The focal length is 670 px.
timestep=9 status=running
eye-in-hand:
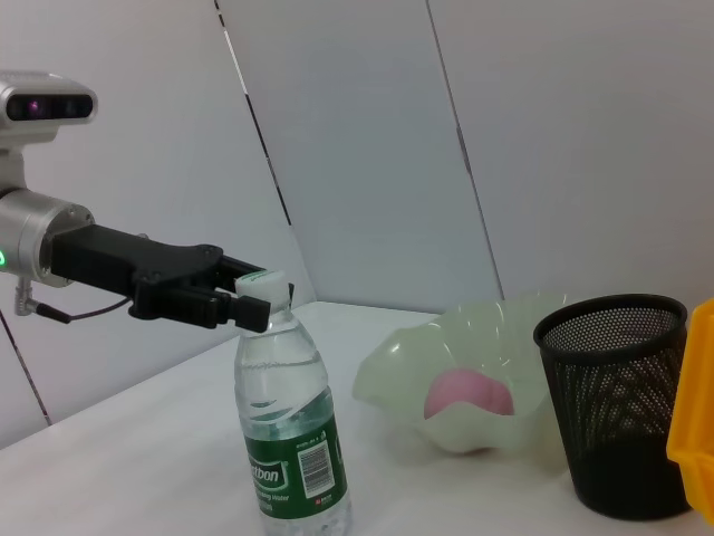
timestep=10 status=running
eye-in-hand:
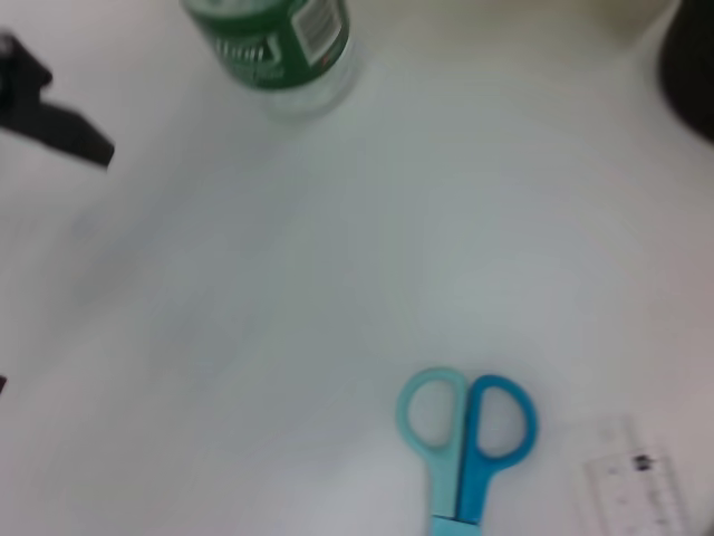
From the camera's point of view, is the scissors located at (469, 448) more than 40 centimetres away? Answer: no
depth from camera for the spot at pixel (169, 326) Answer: about 29.1 centimetres
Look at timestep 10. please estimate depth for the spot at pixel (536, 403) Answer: about 26.0 centimetres
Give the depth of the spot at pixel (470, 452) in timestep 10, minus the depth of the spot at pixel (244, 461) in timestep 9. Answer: -34.2 centimetres
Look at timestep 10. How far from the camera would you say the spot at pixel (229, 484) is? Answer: about 26.9 centimetres
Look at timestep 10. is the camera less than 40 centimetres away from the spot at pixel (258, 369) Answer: yes
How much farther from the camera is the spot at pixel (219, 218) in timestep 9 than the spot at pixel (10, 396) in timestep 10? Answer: 69.3 centimetres
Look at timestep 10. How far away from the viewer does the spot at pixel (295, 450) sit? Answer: about 26.9 centimetres
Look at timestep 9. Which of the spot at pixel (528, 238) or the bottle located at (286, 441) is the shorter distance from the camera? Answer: the bottle located at (286, 441)
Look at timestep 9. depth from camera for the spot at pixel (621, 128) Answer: about 54.4 centimetres
